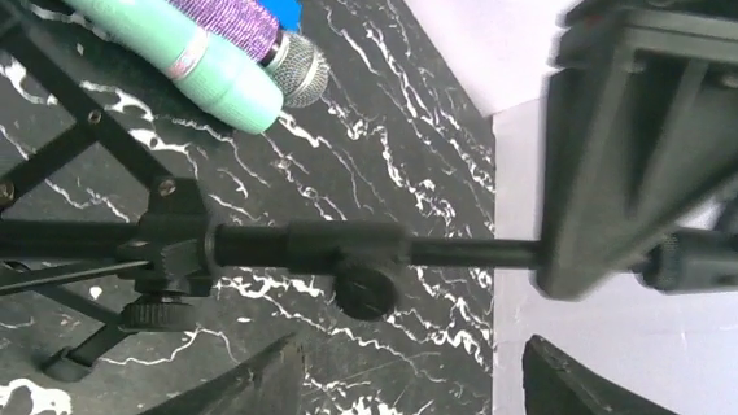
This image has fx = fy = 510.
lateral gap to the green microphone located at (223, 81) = Left 12 centimetres.
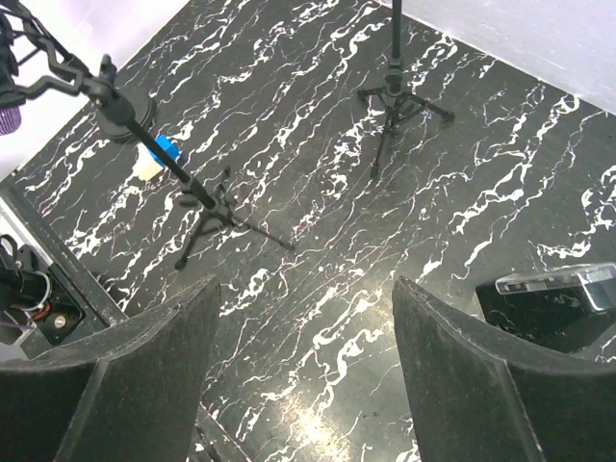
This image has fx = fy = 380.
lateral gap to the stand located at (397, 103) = Right 12 centimetres.
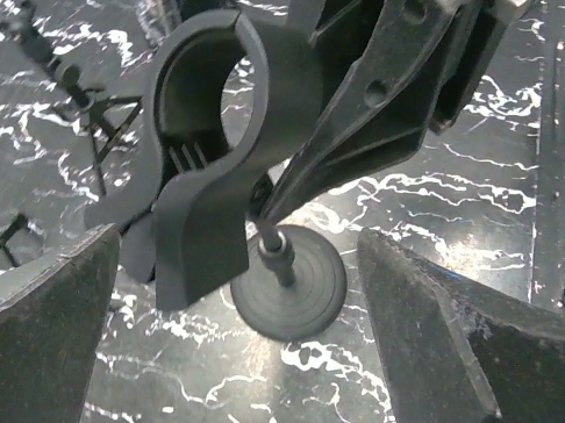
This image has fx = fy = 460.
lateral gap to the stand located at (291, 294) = Right 5 centimetres.
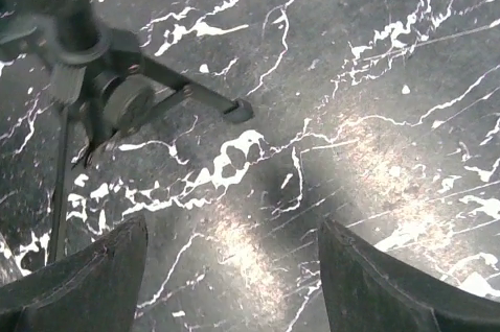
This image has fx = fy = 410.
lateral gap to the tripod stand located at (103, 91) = Left 5 centimetres.
